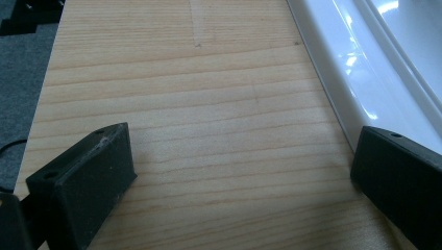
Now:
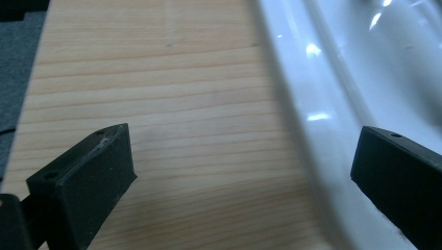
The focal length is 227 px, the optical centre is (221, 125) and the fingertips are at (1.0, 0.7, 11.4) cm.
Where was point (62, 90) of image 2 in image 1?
[80, 97]
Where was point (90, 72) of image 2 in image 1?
[110, 77]
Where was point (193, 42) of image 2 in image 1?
[226, 41]
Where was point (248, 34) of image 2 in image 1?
[288, 32]
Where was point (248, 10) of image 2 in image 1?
[285, 6]
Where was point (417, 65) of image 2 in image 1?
out of view
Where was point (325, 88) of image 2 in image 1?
[388, 92]
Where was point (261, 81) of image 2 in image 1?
[309, 84]
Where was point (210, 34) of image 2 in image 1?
[244, 32]
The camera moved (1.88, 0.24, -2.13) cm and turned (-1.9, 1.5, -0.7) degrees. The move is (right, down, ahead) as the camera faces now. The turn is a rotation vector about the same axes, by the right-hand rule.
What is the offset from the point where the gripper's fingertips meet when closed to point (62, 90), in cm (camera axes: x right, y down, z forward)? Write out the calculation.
Same point in image 1: (80, 97)
Lens distortion: small
Without the rotation = (80, 97) rotated by (1.9, -1.5, 0.7) degrees = (71, 87)
Shift in x = 71 - 62 = 9 px, too small to triangulate
Depth ≈ 13.3 cm
Right of the camera = (x - centre x) · depth / focal length = (62 - 221) · 13.3 / 227 = -9.3 cm
Down from the camera = (y - centre y) · depth / focal length = (90 - 125) · 13.3 / 227 = -2.1 cm
From the fingertips = (right, down, depth) - fingertips = (-9.3, -2.1, 13.3) - (1.0, 0.7, 11.4) = (-10.3, -2.8, 1.9) cm
Is that point where the fingertips would close? no
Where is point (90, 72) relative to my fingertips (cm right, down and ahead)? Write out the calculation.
Same point in image 1: (110, 77)
Lens distortion: small, but the parallax is too slight for a reliable depth
Depth ≈ 13.8 cm
Right of the camera = (x - centre x) · depth / focal length = (90 - 221) · 13.8 / 227 = -8.0 cm
Down from the camera = (y - centre y) · depth / focal length = (72 - 125) · 13.8 / 227 = -3.2 cm
From the fingertips = (right, down, depth) - fingertips = (-8.0, -3.2, 13.8) - (1.0, 0.7, 11.4) = (-9.0, -3.9, 2.4) cm
Is that point where the fingertips would close? no
